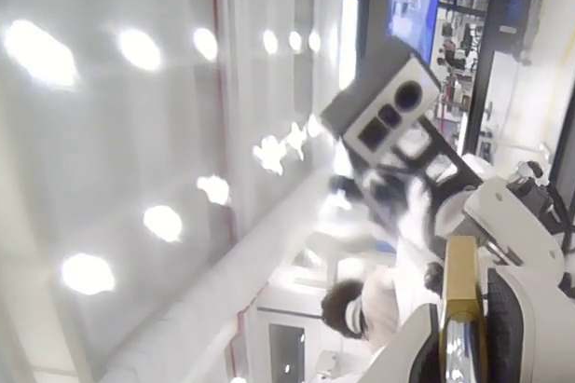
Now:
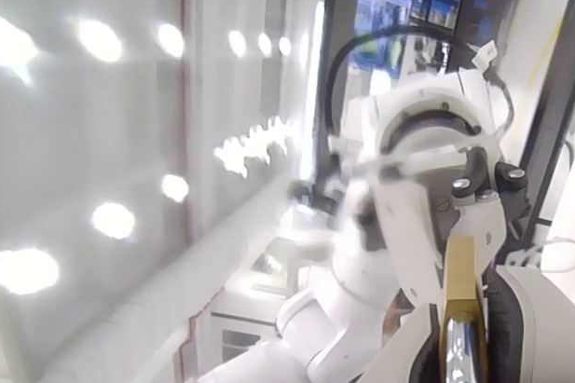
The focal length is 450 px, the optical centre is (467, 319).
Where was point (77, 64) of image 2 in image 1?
[120, 73]
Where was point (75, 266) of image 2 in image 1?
[130, 267]
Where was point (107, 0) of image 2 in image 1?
[144, 9]
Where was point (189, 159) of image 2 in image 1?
[229, 160]
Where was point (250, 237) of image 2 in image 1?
[289, 233]
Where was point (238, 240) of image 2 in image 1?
[278, 237]
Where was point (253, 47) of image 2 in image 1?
[285, 44]
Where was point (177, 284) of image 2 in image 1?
[225, 281]
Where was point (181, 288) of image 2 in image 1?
[228, 284]
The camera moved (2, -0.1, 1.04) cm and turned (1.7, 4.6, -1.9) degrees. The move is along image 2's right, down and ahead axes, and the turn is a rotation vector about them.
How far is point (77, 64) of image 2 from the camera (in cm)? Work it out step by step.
Match in image 1: (120, 73)
Lens distortion: too large to triangulate
Estimated depth: about 346.1 cm
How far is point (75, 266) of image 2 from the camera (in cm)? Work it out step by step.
Match in image 1: (130, 267)
Lens distortion: too large to triangulate
Estimated depth: about 394.1 cm
